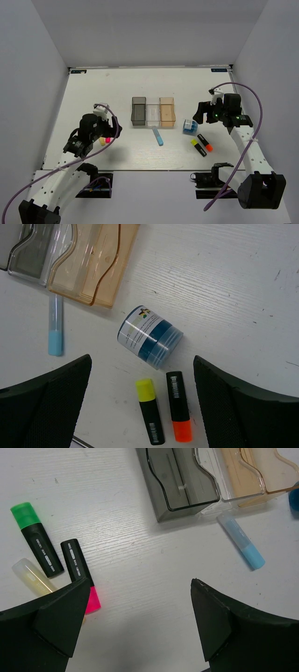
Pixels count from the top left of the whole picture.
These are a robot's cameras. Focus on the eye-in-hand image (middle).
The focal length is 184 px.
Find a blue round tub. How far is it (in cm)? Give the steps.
Location: (148, 341)
Opposite edges: (125, 319), (170, 352)
Size in the image = sqrt((170 - 125)^2 + (352 - 319)^2) = 56 px
Actual size ≈ 7.2 cm
Distance from the camera = focal length * actual size / size in the image = 184 * 7.2 / 56 = 23.7 cm
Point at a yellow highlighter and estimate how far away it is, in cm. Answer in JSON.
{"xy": [149, 411], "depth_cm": 28.4}
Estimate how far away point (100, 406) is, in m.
0.32
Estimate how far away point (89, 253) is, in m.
0.32
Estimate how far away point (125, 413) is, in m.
0.31
